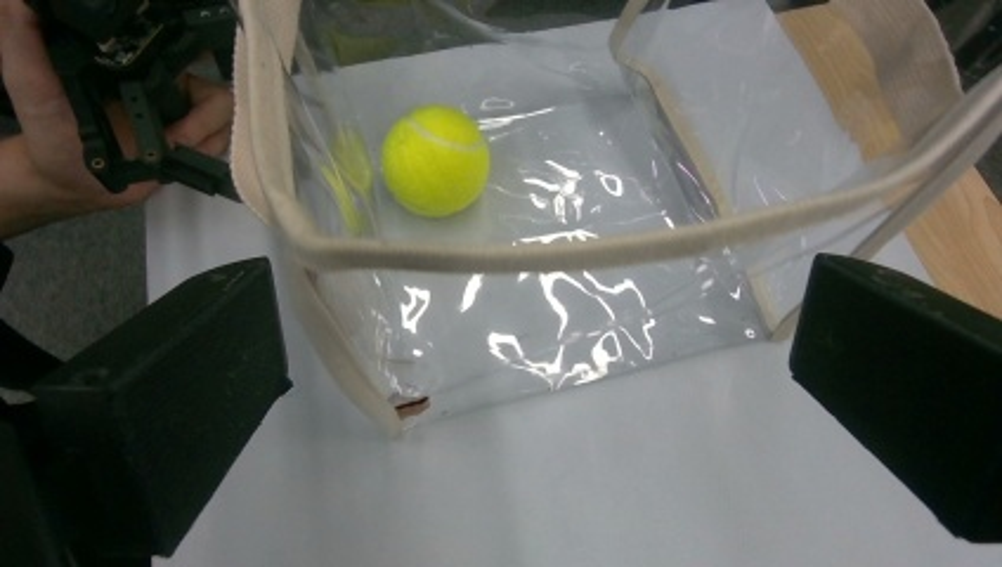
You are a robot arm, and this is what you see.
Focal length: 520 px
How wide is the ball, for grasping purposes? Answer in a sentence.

In reality, the ball is 2.7 inches wide.

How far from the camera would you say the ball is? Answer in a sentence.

The ball lies at roughly 12.0 inches from the camera.

